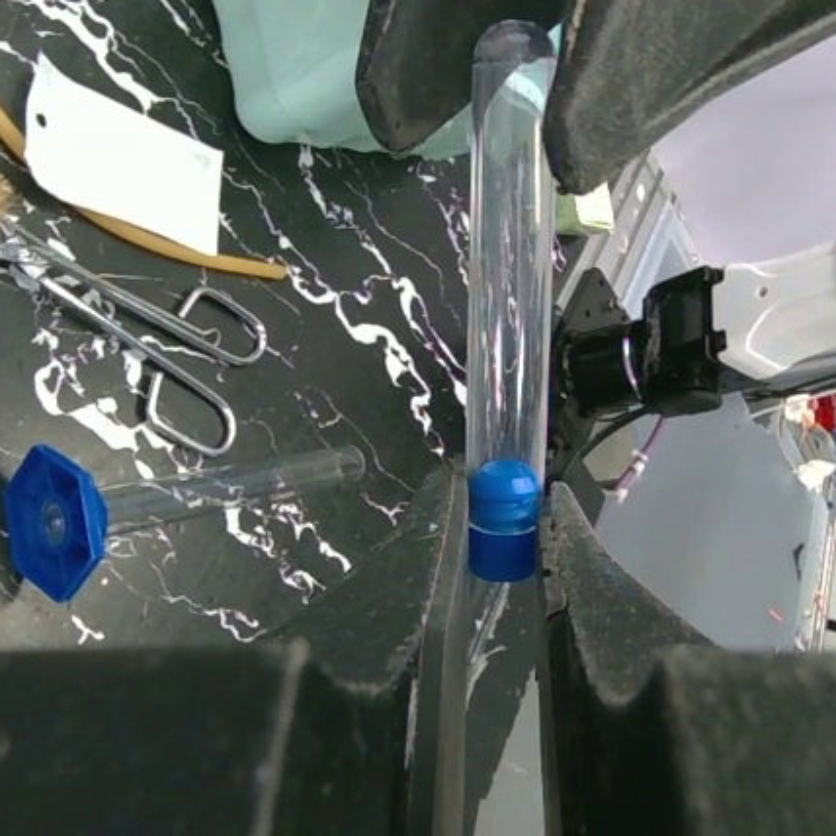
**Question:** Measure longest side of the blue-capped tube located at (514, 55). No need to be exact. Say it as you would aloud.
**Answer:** Eight centimetres.

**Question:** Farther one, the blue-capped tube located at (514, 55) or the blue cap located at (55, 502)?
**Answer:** The blue cap.

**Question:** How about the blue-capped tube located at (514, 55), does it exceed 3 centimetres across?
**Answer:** No.

